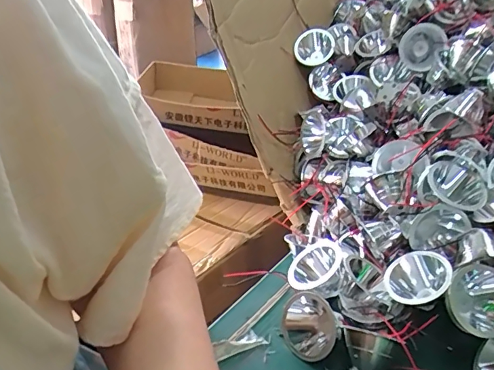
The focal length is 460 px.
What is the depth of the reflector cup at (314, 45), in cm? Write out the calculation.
Edge pixels: (293, 47), (334, 47)
Real span ≈ 4.7 cm
Span in pixels = 334 - 293 = 41 px
Depth = focal length * real span / span in pixels = 460 * 4.7 / 41 = 52.7 cm
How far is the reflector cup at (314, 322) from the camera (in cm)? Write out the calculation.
Edge pixels: (310, 291), (310, 362)
Real span ≈ 4.8 cm
Span in pixels = 362 - 291 = 71 px
Depth = focal length * real span / span in pixels = 460 * 4.8 / 71 = 31.1 cm
